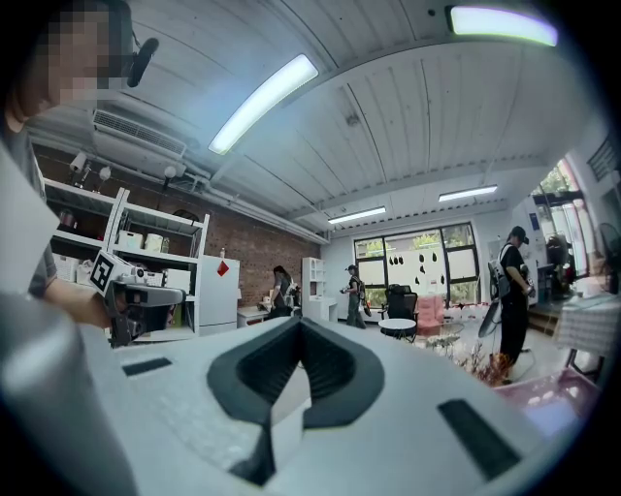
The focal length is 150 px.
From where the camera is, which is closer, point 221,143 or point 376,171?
point 221,143

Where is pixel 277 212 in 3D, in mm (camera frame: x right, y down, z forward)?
(-663, -880, 3588)

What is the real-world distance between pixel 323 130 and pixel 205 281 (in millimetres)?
2283

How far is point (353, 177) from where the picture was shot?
2243mm

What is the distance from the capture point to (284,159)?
6.203 feet

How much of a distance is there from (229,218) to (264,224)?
86.1cm

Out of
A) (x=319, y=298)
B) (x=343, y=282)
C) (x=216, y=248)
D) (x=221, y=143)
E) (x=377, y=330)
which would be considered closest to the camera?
(x=221, y=143)

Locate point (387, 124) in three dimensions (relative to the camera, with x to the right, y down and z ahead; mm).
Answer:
(944, -1402, 1237)

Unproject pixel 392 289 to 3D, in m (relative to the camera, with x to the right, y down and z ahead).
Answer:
(1.677, 0.794, 2.493)

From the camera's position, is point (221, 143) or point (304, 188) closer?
point (221, 143)

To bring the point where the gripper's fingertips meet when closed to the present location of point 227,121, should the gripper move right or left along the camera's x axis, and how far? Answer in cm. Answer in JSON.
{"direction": "left", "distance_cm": 64.5}

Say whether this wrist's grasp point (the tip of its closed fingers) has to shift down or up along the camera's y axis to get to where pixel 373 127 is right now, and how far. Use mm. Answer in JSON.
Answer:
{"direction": "up", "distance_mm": 1442}

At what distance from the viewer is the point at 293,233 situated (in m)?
4.057

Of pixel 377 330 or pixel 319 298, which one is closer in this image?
pixel 377 330

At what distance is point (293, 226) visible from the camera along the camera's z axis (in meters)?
3.411

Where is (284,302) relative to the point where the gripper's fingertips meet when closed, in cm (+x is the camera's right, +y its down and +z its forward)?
(-30.7, 83.1, 214.6)

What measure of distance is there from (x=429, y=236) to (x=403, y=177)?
2.421 metres

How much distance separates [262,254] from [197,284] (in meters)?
1.775

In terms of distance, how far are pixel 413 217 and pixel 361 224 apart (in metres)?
1.516

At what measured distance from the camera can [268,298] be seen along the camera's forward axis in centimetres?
302.3

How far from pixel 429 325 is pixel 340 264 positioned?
2.975 meters

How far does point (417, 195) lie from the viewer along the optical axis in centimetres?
251.5

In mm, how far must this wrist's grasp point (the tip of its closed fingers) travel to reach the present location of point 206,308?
1959

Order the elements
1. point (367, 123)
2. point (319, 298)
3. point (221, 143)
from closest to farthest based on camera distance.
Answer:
point (221, 143) < point (367, 123) < point (319, 298)

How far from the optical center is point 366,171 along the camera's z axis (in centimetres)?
207.7

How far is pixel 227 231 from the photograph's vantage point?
2.517m

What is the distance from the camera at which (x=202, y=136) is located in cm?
132.3
